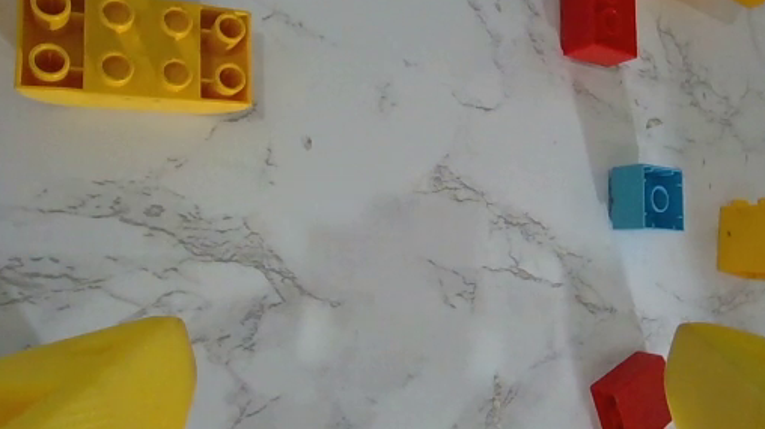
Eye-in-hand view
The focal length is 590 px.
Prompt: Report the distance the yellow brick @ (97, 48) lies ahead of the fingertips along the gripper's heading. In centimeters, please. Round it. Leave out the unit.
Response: 9

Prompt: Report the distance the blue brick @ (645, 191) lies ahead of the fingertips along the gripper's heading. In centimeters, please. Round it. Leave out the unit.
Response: 17

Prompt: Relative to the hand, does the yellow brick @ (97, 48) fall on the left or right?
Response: left

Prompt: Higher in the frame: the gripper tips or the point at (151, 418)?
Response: the gripper tips

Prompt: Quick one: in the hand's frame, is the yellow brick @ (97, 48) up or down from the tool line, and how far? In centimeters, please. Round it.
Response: up 2

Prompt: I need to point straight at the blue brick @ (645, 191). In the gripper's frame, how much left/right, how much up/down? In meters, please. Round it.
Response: right 0.10, then down 0.08

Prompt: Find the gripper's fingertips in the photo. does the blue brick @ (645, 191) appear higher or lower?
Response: higher

